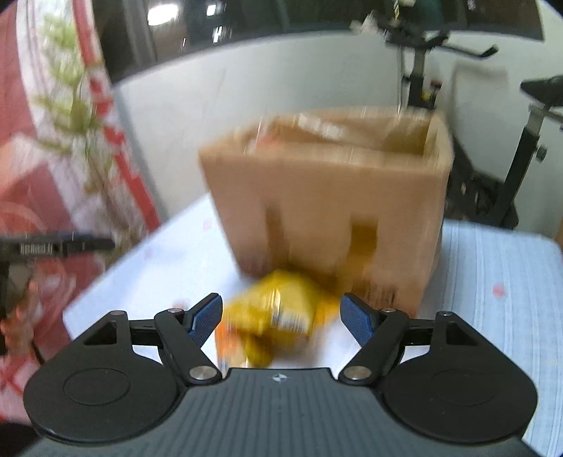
Compare the depth of the crinkled yellow foil bag located at (282, 313) and the point at (290, 137); which is closer to the camera?
=> the crinkled yellow foil bag located at (282, 313)
Which is nearer in depth, the point at (470, 128) or the point at (479, 261)?
=> the point at (479, 261)
How much further away from here is the point at (154, 194) than the point at (264, 58)?
=> 16.2 cm
what's the real distance the point at (470, 128) to the crinkled yellow foil bag located at (282, 313)
=> 127.1 cm
I'm trying to figure out if the point at (196, 49) or the point at (159, 252) is closer to the camera. Which?
=> the point at (159, 252)
